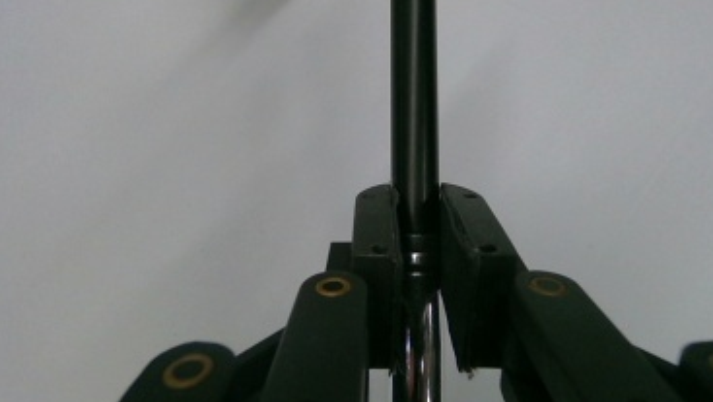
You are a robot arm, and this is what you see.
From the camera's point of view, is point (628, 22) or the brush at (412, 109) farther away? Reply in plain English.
In terms of distance to the camera, between the brush at (412, 109) and point (628, 22) the larger belongs to point (628, 22).
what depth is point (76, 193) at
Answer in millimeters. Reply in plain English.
Seen from the camera, point (76, 193) lies at a depth of 191 millimetres.
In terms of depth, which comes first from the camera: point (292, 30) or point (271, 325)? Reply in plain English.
Looking at point (292, 30) and point (271, 325), what sits nearer the lens is point (271, 325).
